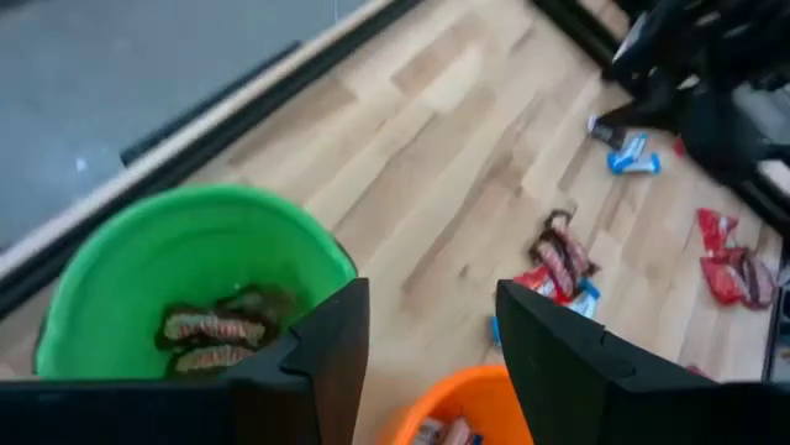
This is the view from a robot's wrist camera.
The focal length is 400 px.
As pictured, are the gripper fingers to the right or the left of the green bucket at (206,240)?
right
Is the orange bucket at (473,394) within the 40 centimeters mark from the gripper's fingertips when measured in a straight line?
Yes
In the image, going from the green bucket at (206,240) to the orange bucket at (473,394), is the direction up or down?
down
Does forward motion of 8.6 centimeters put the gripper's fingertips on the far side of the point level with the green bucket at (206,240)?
No
